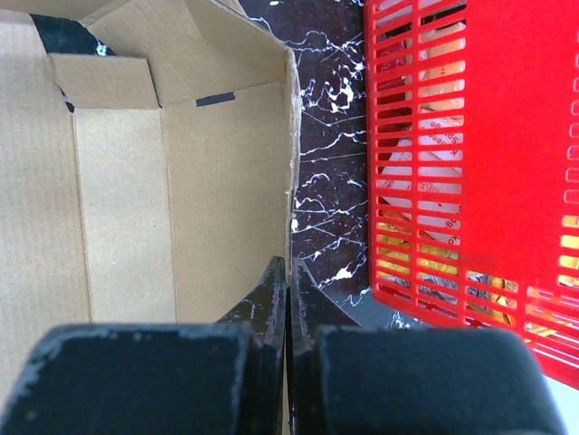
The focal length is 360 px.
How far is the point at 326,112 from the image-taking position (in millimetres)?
344

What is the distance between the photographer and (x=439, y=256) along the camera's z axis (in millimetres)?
344

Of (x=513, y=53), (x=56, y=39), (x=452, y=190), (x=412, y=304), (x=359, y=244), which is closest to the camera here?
(x=56, y=39)

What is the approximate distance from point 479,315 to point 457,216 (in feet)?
0.31

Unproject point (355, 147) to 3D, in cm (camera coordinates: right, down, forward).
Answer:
(6.8, -8.0, 38.4)

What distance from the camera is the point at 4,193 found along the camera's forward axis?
0.18m

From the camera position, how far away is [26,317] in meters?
0.19

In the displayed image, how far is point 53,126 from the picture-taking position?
19.0 cm

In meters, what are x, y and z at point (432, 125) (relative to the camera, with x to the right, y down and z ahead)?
(0.129, -0.089, 0.327)

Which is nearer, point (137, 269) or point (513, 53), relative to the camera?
point (137, 269)

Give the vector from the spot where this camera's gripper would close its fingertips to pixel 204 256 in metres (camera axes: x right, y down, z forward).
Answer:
(-0.058, 0.004, 0.091)

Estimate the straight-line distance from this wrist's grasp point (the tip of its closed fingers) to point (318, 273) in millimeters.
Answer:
214

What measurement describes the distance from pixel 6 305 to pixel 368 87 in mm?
353

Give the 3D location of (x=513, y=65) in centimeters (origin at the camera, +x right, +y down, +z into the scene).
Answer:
(16.7, -11.8, 26.6)

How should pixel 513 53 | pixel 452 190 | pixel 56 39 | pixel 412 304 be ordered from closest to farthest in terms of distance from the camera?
pixel 56 39 → pixel 513 53 → pixel 452 190 → pixel 412 304

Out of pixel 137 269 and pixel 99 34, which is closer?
pixel 99 34

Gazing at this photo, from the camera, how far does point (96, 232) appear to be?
211 millimetres

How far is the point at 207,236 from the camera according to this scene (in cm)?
23.5

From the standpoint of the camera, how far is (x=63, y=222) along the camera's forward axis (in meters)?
0.20

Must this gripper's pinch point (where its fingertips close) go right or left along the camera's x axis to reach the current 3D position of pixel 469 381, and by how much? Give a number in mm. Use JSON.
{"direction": "right", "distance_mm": 18}

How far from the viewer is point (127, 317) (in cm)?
22.9

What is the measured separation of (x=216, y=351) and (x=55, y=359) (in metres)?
0.01

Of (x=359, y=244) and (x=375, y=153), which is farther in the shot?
(x=359, y=244)

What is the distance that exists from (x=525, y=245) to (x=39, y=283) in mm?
336

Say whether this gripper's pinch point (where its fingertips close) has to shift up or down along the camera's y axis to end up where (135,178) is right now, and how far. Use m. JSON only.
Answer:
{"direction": "up", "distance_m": 0.047}

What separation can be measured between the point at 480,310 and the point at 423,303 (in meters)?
0.06
